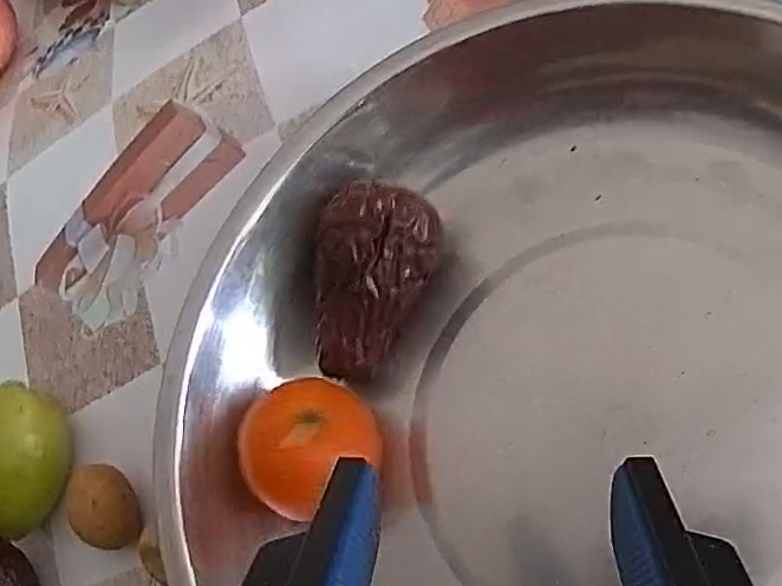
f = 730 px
Which way must the camera pan, right or left, for the steel bowl at pixel 738,251 to arrive at the middle of the frame? Answer in JSON.
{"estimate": "right"}
To guard the dark wrinkled date against a sideways collision with the big green fruit at pixel 17,448, on which side of the dark wrinkled date should a bumper go, left or right? Answer in JSON.
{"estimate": "left"}
After the big green fruit at pixel 17,448 and the dark wrinkled date trade places, the dark wrinkled date ends up on which side of where it started in the image, right or left? Answer in JSON.
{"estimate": "left"}
Sweeping a ruler's edge bottom-to-top across the picture, which object does it meet first, the big green fruit at pixel 17,448 or the dark wrinkled date? Answer in JSON.
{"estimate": "the big green fruit"}
